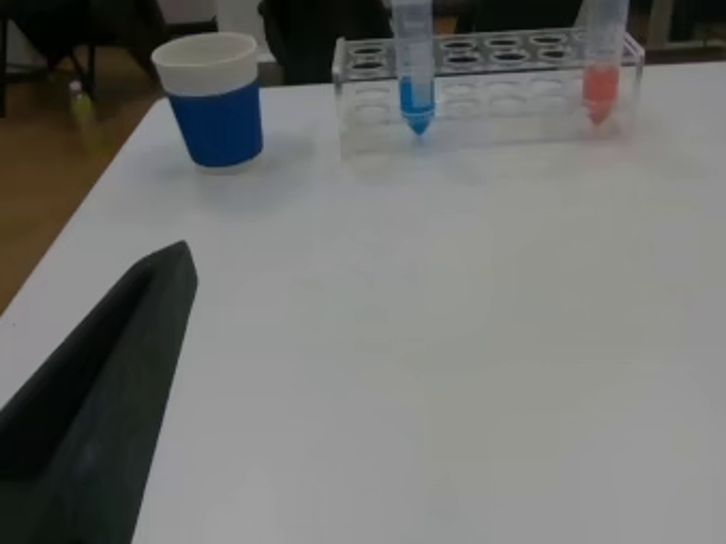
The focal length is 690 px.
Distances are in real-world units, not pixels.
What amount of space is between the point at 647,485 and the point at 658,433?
3.0 centimetres

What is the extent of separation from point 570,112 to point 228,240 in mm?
293

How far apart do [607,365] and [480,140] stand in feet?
0.876

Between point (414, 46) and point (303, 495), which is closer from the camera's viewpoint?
point (303, 495)

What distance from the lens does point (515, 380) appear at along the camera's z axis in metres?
0.348

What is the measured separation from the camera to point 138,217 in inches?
20.22

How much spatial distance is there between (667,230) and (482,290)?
13.7cm

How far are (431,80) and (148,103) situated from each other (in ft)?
7.754

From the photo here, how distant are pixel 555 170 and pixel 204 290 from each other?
0.891 feet

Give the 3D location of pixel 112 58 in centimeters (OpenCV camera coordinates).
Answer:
(-109.5, -93.5, 315.3)

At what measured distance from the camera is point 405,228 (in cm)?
47.0

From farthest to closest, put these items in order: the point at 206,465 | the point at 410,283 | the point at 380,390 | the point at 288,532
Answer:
the point at 410,283 > the point at 380,390 > the point at 206,465 > the point at 288,532

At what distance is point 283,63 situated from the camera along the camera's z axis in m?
1.410

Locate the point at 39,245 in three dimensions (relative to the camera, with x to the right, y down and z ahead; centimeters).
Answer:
(-86.3, -7.0, 192.1)

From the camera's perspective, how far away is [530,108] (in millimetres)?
558

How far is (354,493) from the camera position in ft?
0.993

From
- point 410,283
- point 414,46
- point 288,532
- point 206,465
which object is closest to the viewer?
point 288,532

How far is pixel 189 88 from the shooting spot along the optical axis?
512 millimetres

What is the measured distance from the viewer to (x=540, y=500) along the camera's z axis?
289 mm

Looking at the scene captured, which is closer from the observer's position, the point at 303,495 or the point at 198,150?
the point at 303,495

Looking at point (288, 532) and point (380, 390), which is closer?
point (288, 532)

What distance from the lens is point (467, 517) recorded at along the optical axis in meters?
0.286

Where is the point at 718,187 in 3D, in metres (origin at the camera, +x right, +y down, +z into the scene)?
(0.255, -0.061, 0.480)
